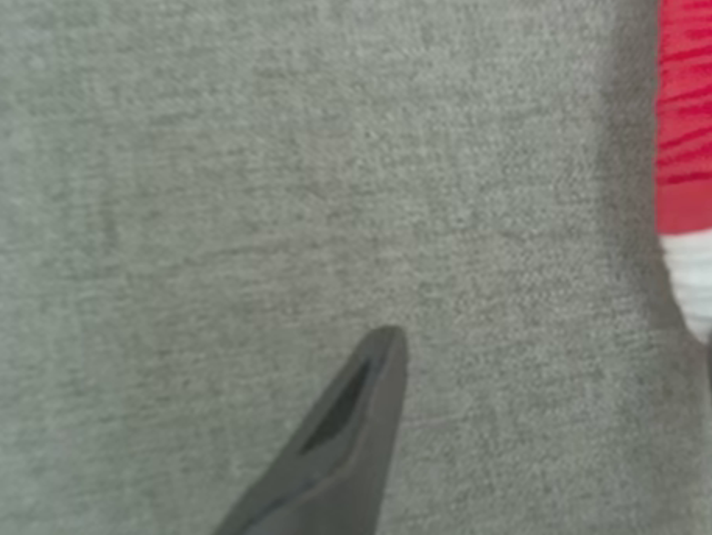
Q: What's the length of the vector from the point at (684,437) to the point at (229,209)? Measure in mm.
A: Approximately 70 mm.
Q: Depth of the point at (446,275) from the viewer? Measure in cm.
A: Approximately 10.5 cm.
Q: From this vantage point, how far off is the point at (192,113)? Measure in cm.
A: Approximately 11.1 cm.
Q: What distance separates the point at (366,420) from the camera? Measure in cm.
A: Approximately 8.6 cm.
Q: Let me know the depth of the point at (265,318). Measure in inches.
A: Approximately 4.2 in.
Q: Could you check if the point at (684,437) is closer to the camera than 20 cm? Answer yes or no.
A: Yes.
